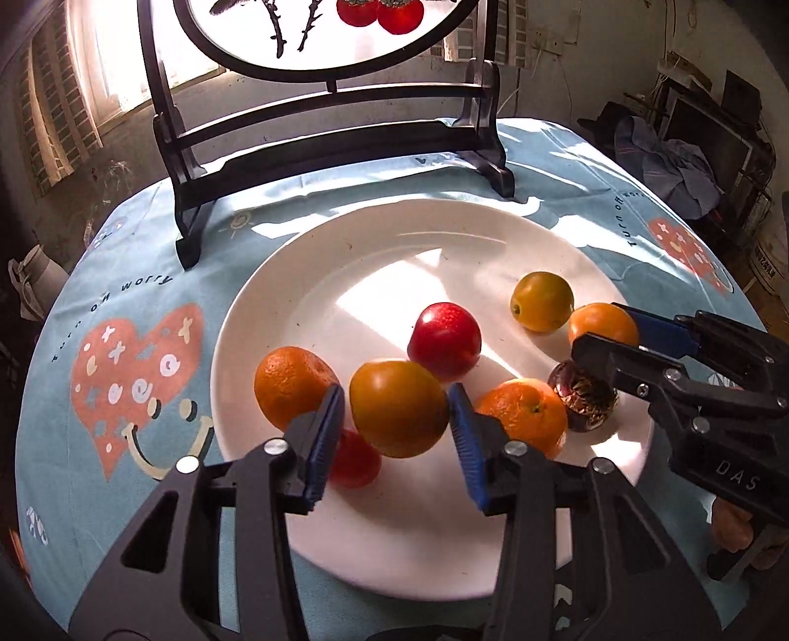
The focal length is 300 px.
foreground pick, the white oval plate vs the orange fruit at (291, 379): the orange fruit
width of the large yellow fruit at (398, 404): 3.5cm
